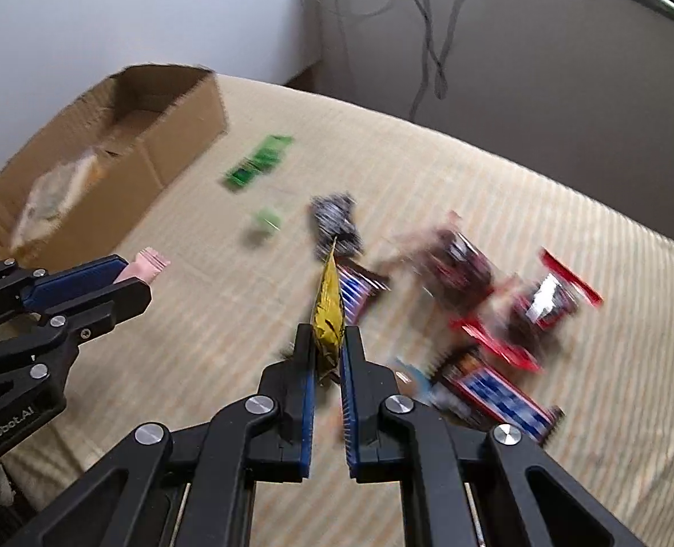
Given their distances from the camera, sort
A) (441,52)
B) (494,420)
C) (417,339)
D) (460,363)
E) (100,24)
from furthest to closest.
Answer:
(441,52)
(100,24)
(417,339)
(460,363)
(494,420)

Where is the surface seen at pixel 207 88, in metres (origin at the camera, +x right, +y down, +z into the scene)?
(-0.109, -0.155, 0.254)

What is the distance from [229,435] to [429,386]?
136mm

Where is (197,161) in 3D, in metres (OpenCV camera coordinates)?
(-0.124, -0.099, 0.285)

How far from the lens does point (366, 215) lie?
0.246m

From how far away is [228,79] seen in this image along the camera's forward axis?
14.27 inches

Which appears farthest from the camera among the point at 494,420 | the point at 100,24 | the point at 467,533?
the point at 100,24

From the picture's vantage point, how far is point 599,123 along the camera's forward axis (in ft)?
1.337

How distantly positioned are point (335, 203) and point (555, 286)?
0.156 metres

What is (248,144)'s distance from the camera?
0.293 metres

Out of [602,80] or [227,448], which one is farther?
[602,80]

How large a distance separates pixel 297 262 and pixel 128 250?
13.5cm

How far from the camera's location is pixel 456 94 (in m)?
0.532

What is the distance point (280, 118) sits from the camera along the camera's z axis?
31.1cm

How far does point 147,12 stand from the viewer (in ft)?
0.958

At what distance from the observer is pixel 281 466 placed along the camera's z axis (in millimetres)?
67

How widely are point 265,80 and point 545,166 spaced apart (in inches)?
20.60

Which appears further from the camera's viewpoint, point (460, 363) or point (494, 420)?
point (460, 363)

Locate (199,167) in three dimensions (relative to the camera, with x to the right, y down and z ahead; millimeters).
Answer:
(-120, -92, 281)

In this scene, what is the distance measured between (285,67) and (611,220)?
1.902 feet

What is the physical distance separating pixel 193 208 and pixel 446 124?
20.30 inches

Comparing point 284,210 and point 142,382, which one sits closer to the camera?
point 142,382

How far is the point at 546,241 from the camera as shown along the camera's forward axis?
22.8 cm
